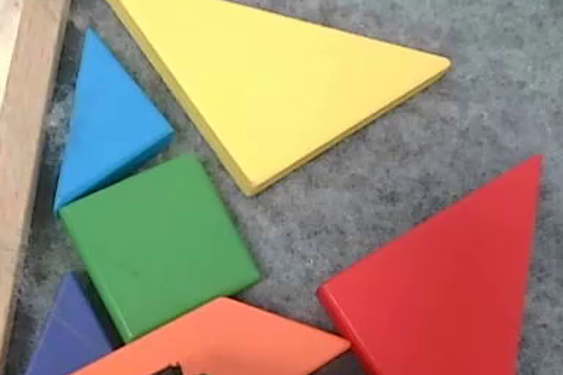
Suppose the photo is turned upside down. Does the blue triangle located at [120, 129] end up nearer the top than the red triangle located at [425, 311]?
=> no
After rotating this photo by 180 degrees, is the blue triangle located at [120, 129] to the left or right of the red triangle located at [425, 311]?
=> right
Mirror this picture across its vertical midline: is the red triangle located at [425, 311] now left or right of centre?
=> left
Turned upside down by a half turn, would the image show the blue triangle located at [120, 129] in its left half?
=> no
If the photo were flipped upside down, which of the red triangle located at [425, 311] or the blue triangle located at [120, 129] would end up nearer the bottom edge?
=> the blue triangle
